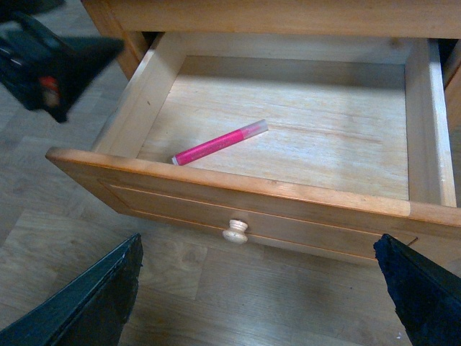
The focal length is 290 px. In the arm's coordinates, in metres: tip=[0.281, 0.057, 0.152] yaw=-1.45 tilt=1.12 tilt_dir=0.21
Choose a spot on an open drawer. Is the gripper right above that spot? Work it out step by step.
Open drawer: pixel (253, 199)
Where the gripper would land: (281, 341)
Offset right in the image: about -0.008 m
Offset up in the image: about 0.075 m
Image right, in the arm's axes = (cos(yaw), sin(yaw)) = (cos(-1.45), sin(-1.45)) = (0.121, -0.993)
Image up, in the arm's axes = (-sin(yaw), cos(yaw)) = (0.993, 0.121)
Move = offset right * image right + offset up * image up = -0.008 * (0.121, -0.993) + 0.075 * (0.993, 0.121) = (0.074, 0.017) m
New position = tip + move = (0.281, 0.057) + (0.074, 0.017) = (0.355, 0.074) m
Length of the move = sqrt(0.074^2 + 0.017^2) = 0.076 m
Lined up (within 0.02 m)? 0.076 >= 0.02, so no
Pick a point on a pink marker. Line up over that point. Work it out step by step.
Pink marker: pixel (220, 143)
Where the gripper would land: (281, 341)
Offset right in the image: about -0.054 m
Offset up in the image: about 0.196 m
Image right, in the arm's axes = (cos(yaw), sin(yaw)) = (cos(-1.45), sin(-1.45)) = (0.121, -0.993)
Image up, in the arm's axes = (-sin(yaw), cos(yaw)) = (0.993, 0.121)
Move = offset right * image right + offset up * image up = -0.054 * (0.121, -0.993) + 0.196 * (0.993, 0.121) = (0.188, 0.077) m
New position = tip + move = (0.281, 0.057) + (0.188, 0.077) = (0.469, 0.134) m
Length of the move = sqrt(0.188^2 + 0.077^2) = 0.203 m
Already lined up (within 0.02 m)? 0.203 >= 0.02, so no
